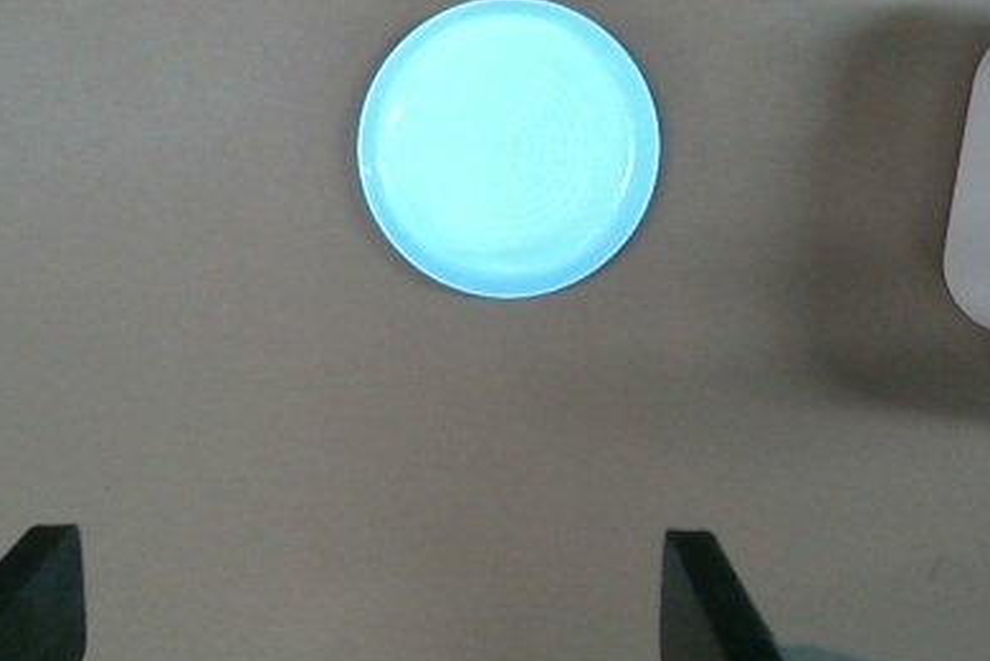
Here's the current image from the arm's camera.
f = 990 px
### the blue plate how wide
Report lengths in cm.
18.6

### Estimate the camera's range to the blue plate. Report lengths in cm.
61.9

